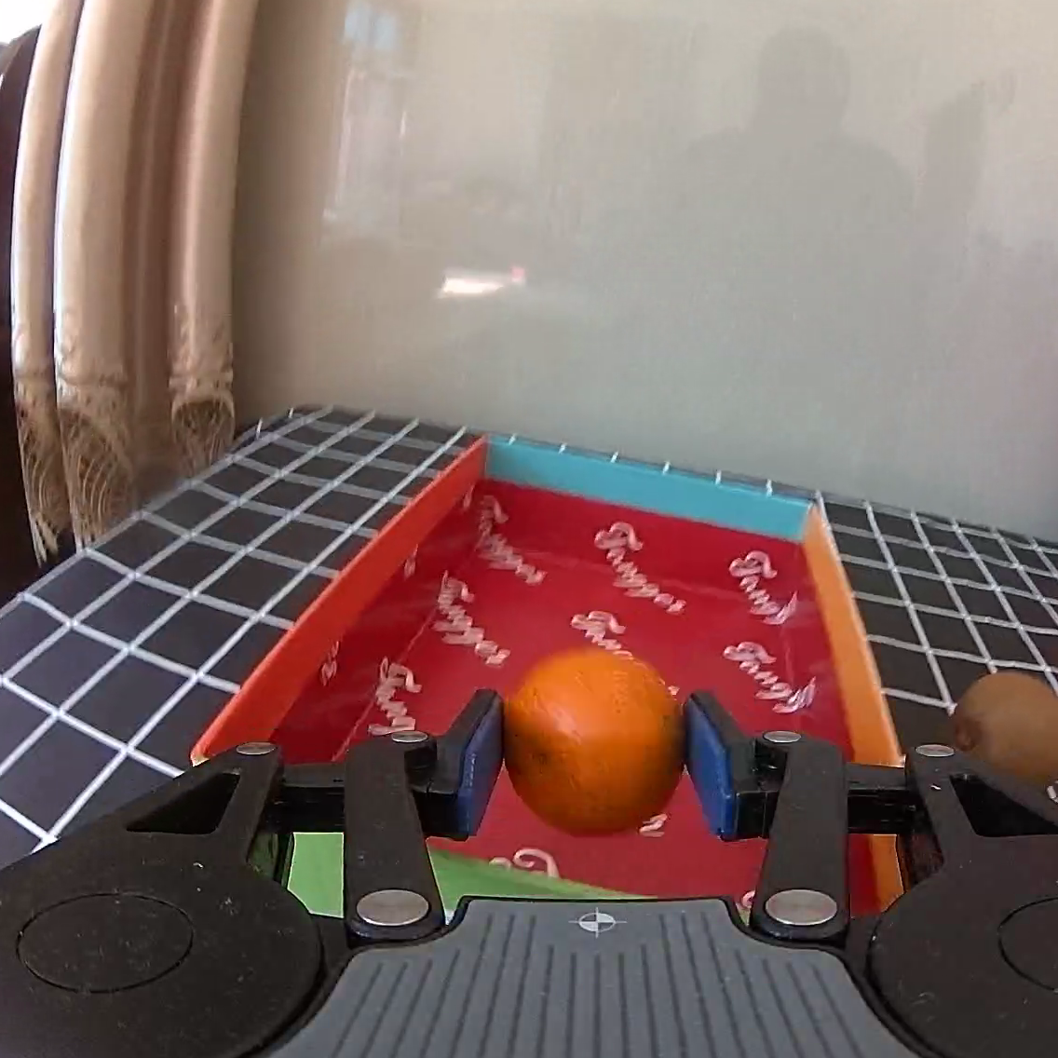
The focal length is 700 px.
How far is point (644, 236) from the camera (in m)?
0.487
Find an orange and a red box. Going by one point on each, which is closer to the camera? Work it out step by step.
Orange: at (592, 739), depth ≈ 12.2 cm
Red box: at (448, 539), depth ≈ 29.9 cm
Comparison: 12.2 < 29.9
Closer: orange
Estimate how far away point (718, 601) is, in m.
0.336
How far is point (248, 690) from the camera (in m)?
0.147
